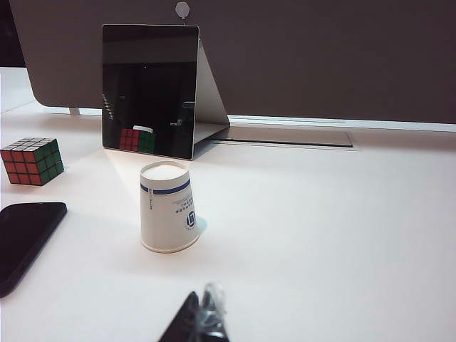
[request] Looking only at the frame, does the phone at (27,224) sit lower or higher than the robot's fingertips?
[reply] higher
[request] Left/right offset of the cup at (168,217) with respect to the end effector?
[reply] left: 6 centimeters
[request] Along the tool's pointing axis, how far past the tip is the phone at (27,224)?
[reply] 23 centimeters
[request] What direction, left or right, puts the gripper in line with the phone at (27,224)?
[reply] left
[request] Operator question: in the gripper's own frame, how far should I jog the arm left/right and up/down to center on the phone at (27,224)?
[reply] left: 24 centimeters, down: 18 centimeters
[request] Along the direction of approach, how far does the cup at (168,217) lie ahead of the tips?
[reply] 21 centimeters
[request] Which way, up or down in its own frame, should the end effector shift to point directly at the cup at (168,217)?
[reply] down
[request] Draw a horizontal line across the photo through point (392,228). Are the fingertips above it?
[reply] no
